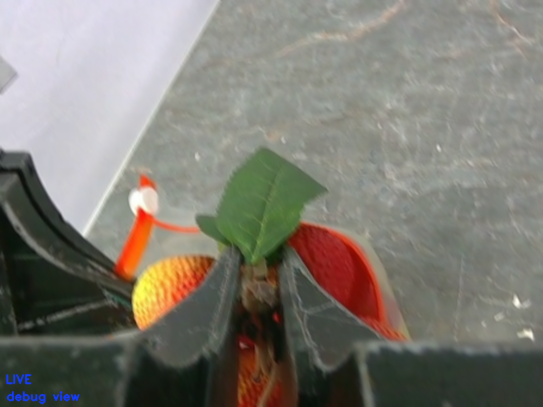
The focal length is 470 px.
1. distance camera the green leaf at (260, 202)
6.0 inches.
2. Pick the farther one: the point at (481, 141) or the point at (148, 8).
The point at (148, 8).
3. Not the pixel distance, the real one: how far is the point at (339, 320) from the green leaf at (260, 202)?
2.8 inches.
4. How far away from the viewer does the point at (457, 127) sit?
17.5 inches.
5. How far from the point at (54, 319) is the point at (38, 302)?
0.5 inches.
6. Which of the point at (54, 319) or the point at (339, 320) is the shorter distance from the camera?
The point at (339, 320).
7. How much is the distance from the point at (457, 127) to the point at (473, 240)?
4.5 inches.
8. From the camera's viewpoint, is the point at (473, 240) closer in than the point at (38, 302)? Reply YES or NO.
NO.
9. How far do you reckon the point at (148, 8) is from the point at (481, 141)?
23.1 inches.
